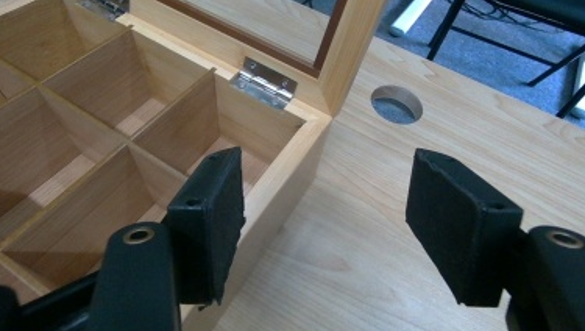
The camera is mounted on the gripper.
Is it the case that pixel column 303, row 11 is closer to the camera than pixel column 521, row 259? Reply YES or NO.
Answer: NO
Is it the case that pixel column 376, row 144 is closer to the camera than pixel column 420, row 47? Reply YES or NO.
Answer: YES
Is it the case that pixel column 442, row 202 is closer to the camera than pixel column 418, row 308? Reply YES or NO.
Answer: YES
